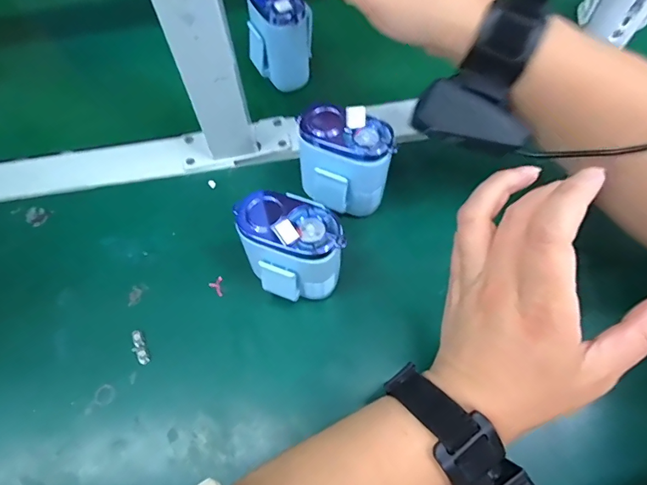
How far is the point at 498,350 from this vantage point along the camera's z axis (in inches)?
8.54

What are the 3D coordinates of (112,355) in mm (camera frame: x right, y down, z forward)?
(-158, 84, 309)

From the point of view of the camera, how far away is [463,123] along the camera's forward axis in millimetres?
278

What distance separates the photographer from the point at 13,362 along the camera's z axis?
308 mm

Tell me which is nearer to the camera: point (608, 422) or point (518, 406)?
point (518, 406)

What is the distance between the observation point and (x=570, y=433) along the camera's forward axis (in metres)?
0.31

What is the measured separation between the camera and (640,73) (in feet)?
0.85

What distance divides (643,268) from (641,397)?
0.10 metres

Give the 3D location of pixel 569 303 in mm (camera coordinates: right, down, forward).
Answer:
(112, 28, 205)

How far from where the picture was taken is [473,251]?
236 mm

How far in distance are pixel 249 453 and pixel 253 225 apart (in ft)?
0.51

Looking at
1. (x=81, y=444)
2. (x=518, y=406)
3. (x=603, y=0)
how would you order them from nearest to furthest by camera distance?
(x=518, y=406) → (x=81, y=444) → (x=603, y=0)

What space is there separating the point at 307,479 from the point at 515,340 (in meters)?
0.12

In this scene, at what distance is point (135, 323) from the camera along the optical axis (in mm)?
320

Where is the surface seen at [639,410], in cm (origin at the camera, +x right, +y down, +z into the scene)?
(21.3, 11.4, 30.9)

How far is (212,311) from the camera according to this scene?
0.33 m

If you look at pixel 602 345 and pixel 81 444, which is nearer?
pixel 602 345

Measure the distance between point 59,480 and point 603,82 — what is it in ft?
1.38

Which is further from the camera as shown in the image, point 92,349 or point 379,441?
point 92,349

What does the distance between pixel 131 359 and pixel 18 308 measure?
107mm

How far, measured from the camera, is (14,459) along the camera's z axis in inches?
11.29

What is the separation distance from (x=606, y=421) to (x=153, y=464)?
30.9cm

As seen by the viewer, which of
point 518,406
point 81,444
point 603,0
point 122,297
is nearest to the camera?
point 518,406
